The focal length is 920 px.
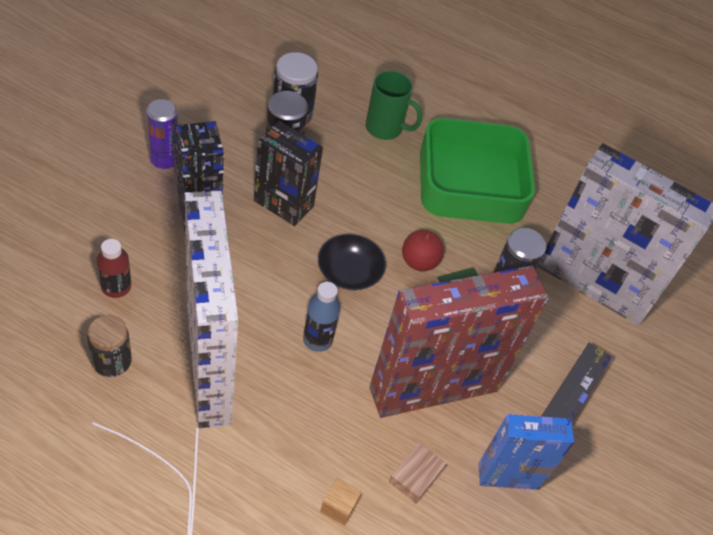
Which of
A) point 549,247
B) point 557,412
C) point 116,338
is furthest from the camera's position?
point 549,247

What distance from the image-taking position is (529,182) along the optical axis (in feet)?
5.681

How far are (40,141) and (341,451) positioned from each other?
81.4cm

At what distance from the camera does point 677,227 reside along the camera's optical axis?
4.753ft

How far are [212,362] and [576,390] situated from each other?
0.610 metres

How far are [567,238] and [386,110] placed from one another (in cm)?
42.9

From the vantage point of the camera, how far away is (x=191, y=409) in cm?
143.3

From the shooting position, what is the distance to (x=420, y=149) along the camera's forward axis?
5.991ft

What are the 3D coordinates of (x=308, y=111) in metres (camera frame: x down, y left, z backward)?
(-0.302, 0.093, -1.791)

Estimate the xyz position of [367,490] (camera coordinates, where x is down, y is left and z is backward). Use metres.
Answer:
(0.337, -0.017, -1.394)

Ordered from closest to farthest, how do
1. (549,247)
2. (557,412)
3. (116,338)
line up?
(116,338)
(557,412)
(549,247)

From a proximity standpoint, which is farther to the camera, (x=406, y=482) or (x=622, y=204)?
(x=622, y=204)

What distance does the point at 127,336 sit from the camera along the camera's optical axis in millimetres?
1405

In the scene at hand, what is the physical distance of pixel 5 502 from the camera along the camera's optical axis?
1.310 meters

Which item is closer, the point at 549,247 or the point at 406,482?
the point at 406,482

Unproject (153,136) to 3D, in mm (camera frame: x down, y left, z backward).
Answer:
(-232, 360, -1637)

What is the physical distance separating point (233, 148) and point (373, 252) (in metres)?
0.356

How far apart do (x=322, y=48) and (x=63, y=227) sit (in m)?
0.690

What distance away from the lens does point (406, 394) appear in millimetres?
1424

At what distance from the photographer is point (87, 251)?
1579 millimetres

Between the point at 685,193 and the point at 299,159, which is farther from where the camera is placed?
the point at 299,159

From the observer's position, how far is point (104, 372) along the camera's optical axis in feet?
4.687

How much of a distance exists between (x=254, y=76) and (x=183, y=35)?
185mm
